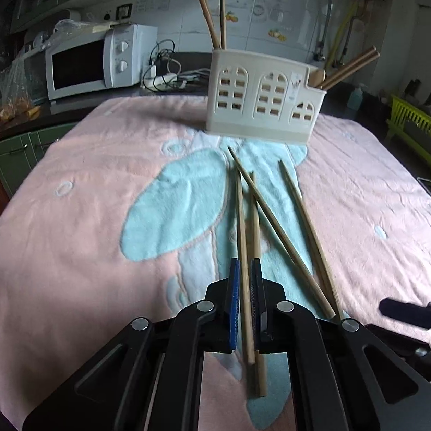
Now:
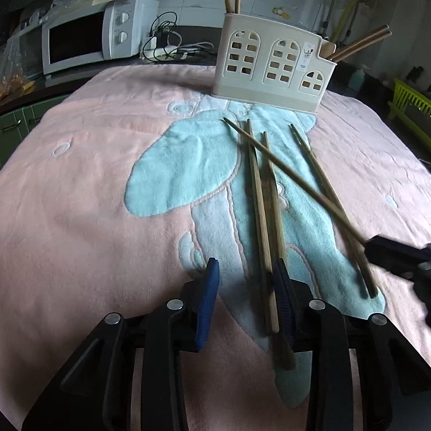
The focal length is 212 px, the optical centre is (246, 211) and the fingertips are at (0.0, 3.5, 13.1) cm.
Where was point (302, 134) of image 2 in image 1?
[291, 170]
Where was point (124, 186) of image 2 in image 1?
[120, 231]
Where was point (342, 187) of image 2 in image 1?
[327, 223]
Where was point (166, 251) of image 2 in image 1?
[155, 292]
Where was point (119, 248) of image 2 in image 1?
[115, 288]
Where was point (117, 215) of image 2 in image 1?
[114, 259]
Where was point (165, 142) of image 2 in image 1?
[157, 186]
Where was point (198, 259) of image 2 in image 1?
[183, 300]
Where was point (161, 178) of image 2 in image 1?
[152, 223]
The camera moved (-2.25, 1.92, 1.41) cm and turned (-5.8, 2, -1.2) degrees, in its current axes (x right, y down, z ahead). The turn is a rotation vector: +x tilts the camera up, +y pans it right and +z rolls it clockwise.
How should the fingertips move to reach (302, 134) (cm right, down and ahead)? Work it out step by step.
Same point in image 1: (291, 170)
Lens distortion: too large to triangulate
Estimated depth ≈ 27.1 cm
Right of the camera ≈ 7.7 cm
Down from the camera ≈ -10.5 cm
From the fingertips = (right, down, depth) − fingertips = (7.7, -10.5, 27.1) − (0.0, 3.5, 13.1) = (7.7, -14.0, 14.0) cm
If I closed now, would that point be between the fingertips? no
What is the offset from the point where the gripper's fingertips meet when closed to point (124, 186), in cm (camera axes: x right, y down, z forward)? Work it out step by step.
Same point in image 1: (120, 231)
Lens distortion: too large to triangulate
Estimated depth ≈ 15.2 cm
Right of the camera ≈ -10.0 cm
Down from the camera ≈ -2.0 cm
From the fingertips = (right, down, depth) − fingertips = (-10.0, -2.0, 15.2) − (0.0, 3.5, 13.1) = (-10.0, -5.5, 2.1) cm
If I closed now, would that point be between the fingertips? no
